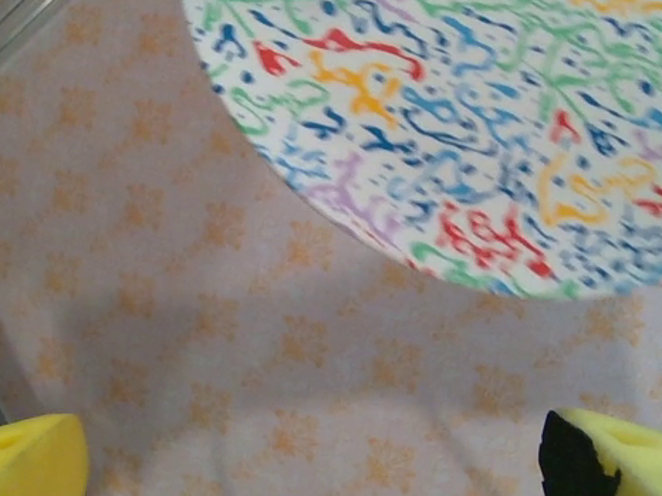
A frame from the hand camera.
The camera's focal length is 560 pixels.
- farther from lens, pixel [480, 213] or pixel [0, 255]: Pixel [0, 255].
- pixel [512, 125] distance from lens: 199 millimetres.
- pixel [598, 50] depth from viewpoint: 207 millimetres.
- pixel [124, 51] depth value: 599 millimetres.
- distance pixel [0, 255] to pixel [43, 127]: 156 millimetres.
